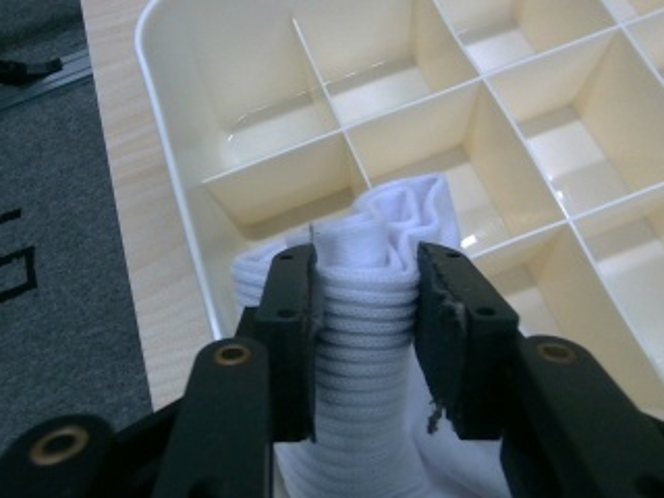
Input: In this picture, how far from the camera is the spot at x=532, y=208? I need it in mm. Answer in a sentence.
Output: In camera coordinates, the spot at x=532, y=208 has a depth of 171 millimeters.
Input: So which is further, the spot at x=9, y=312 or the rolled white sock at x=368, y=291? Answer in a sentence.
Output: Comparing the spot at x=9, y=312 with the rolled white sock at x=368, y=291, the object at greater depth is the spot at x=9, y=312.
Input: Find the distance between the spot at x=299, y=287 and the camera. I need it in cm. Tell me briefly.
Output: The spot at x=299, y=287 is at a depth of 8.3 centimeters.
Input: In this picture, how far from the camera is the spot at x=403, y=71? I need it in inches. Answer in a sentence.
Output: The distance between the lens and the spot at x=403, y=71 is 9.1 inches.
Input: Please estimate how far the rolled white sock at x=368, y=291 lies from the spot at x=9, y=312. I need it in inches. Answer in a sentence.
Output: The distance of the rolled white sock at x=368, y=291 from the spot at x=9, y=312 is about 42.3 inches.
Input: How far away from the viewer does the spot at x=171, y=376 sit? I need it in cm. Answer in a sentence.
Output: From where the picture was taken, the spot at x=171, y=376 is about 20.1 centimeters away.
